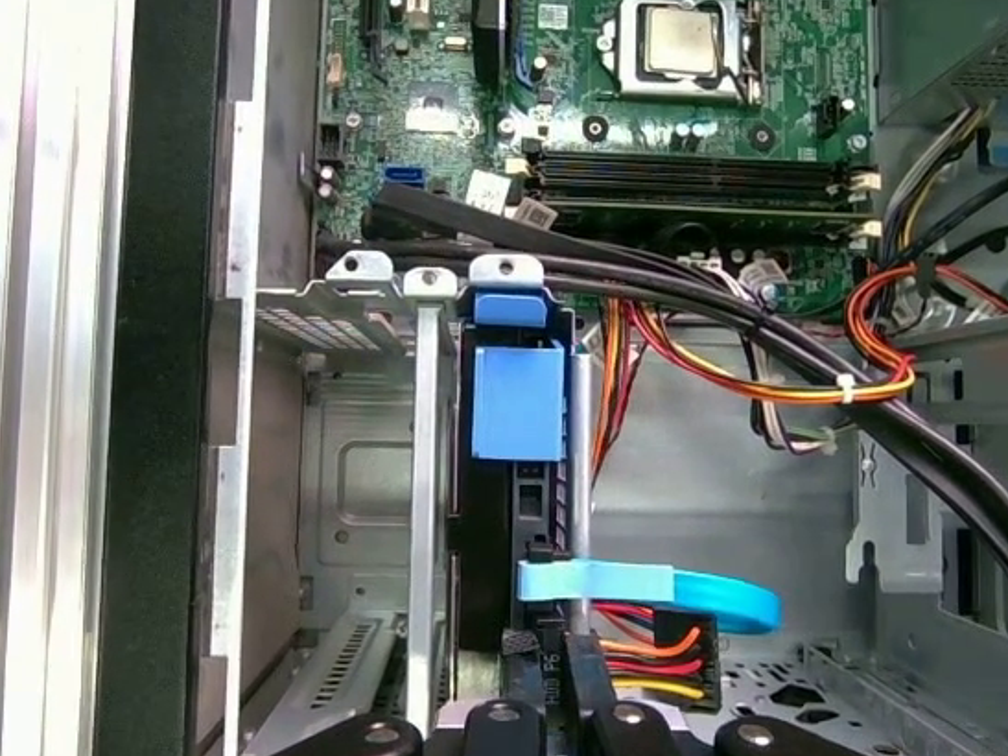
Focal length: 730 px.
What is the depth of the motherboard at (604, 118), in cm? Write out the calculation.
Real span ≈ 24.7 cm
Edge pixels: (319, 118), (872, 118)
Apparent span = 872 − 319 = 553 px
Distance = focal length × real span ÷ apparent span = 730 × 24.7 ÷ 553 = 32.6 cm
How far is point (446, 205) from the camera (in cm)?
24.8
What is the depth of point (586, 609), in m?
0.172
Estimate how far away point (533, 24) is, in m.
0.324
